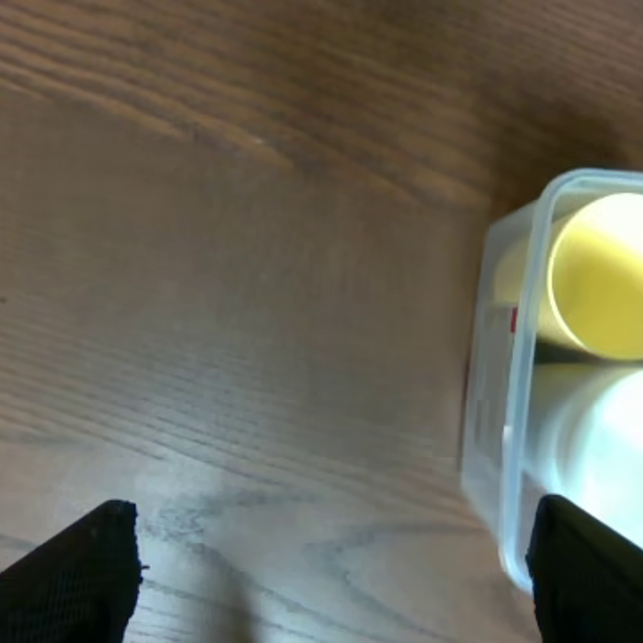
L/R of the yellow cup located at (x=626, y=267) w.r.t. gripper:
right
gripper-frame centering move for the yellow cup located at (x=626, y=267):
15.5 cm to the right; 3.2 cm down
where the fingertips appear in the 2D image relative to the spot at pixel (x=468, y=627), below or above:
above
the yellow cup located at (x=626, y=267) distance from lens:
29.5 cm
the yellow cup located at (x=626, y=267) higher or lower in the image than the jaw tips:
higher
